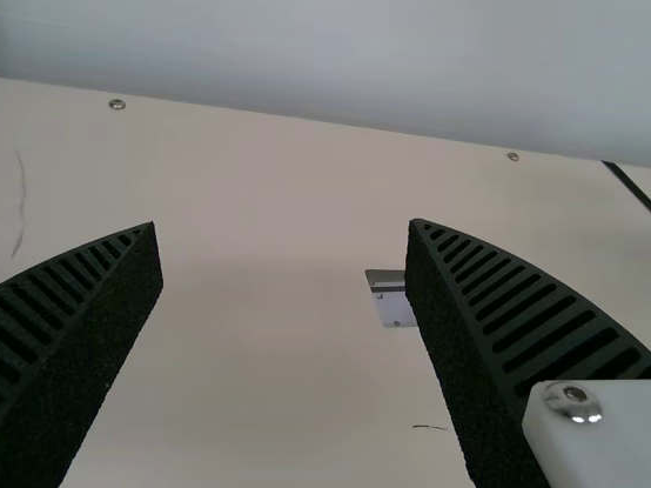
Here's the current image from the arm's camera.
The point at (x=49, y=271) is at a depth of 10.4 centimeters.
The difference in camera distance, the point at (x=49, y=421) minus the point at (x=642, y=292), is -36.2 centimeters.
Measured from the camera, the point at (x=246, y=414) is 25.4 centimeters away.
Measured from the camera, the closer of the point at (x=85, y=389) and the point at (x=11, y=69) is the point at (x=85, y=389).
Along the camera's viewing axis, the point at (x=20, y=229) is 28.7 centimeters out.
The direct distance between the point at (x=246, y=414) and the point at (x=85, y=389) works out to 17.2 centimeters.
